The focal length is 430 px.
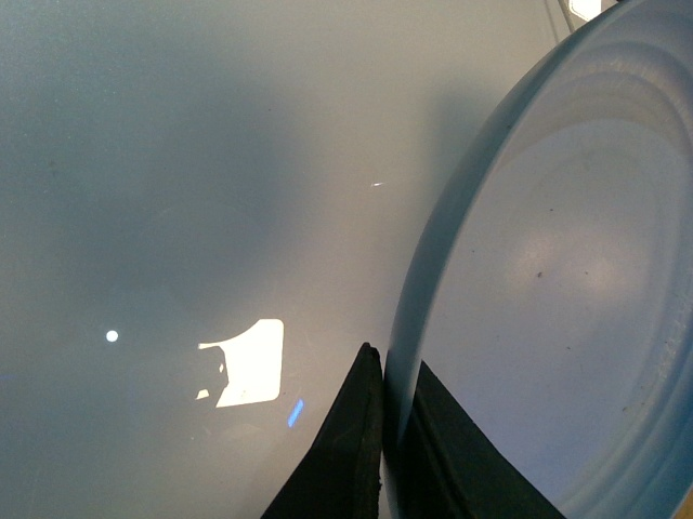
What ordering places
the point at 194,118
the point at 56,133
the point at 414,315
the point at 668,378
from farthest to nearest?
1. the point at 194,118
2. the point at 56,133
3. the point at 668,378
4. the point at 414,315

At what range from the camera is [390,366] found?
0.086 m

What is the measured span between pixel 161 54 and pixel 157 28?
0.018 meters

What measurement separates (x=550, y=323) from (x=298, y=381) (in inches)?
9.90

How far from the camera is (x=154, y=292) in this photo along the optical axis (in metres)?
0.300

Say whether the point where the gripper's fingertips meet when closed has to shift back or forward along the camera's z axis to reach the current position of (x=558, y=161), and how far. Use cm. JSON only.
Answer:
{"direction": "forward", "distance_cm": 2.6}

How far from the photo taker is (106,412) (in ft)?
0.933

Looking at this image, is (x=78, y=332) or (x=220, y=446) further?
(x=220, y=446)

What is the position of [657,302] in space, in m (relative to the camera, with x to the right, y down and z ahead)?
(0.131, 0.015, 0.180)

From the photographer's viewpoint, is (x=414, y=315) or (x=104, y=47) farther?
(x=104, y=47)

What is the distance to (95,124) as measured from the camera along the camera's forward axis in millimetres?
281

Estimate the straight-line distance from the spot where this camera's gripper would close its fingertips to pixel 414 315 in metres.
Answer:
0.023

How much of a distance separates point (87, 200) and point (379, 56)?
0.915ft

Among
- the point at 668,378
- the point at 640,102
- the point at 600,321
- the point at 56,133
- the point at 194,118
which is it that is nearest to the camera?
the point at 640,102

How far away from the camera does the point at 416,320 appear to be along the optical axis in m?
0.082

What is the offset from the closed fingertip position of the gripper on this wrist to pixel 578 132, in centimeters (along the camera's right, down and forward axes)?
(6.1, -6.2, 2.8)

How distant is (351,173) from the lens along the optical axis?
15.16 inches

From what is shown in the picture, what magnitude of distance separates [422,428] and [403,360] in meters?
0.014

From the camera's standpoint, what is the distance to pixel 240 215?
333 mm

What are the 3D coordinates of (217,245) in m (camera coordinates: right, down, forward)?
(-0.097, -0.015, 0.323)

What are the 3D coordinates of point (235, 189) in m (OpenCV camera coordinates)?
(-0.085, -0.059, 0.331)

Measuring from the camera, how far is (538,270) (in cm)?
13.4

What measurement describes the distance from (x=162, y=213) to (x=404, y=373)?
0.267m

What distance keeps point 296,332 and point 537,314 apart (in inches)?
9.66

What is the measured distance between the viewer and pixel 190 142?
1.030 ft

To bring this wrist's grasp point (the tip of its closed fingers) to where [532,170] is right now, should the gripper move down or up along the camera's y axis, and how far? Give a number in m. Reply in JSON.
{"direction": "up", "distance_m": 0.049}
